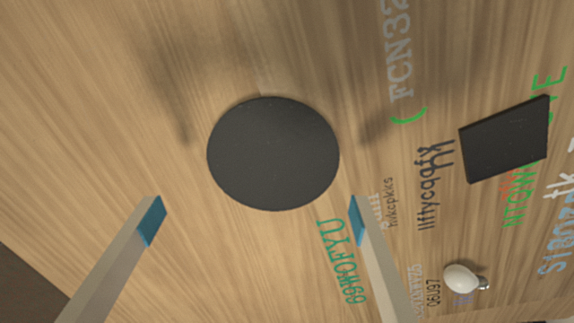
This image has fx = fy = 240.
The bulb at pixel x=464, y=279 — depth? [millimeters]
214
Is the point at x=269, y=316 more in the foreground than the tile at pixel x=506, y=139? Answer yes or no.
no
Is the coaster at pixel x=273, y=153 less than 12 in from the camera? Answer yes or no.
yes
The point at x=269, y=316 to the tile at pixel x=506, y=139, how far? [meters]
0.291
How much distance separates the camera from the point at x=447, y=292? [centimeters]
26.1
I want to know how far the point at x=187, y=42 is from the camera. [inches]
5.1
